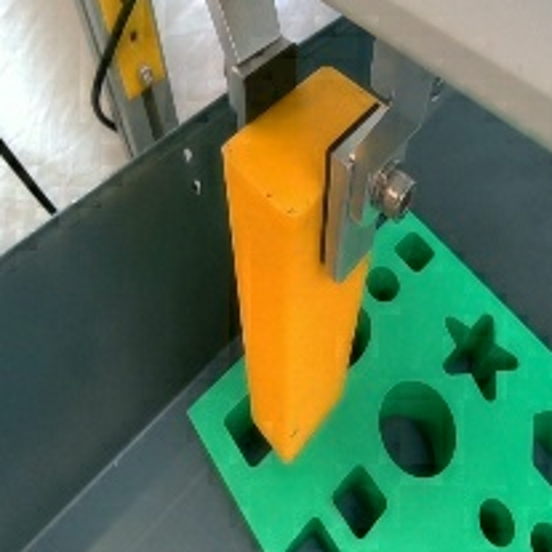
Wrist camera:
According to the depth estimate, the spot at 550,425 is 11.8 inches from the camera.
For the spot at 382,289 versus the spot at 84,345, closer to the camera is the spot at 84,345.
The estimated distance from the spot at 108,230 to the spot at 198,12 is 7.4 inches.
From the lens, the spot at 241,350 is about 14.4 inches away.
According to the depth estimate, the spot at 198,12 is 14.7 inches from the camera.
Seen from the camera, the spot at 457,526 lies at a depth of 10.0 inches.
